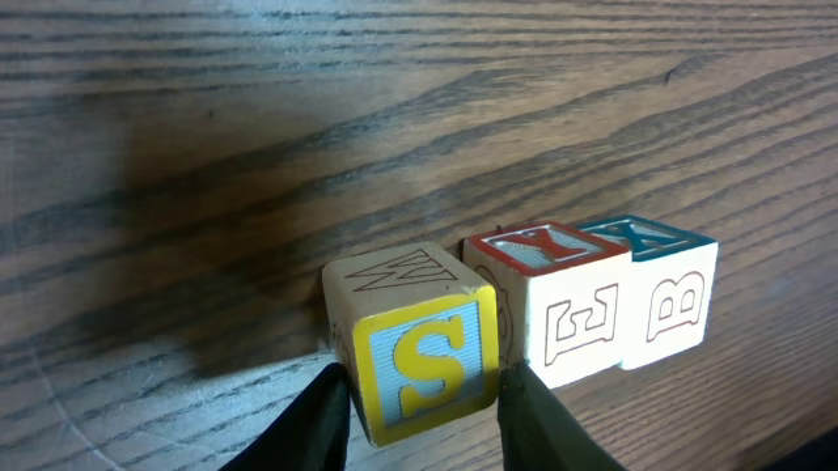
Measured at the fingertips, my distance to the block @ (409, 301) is 0.026 m.
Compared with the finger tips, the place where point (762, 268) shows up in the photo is higher.
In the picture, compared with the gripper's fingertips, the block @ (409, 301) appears higher.
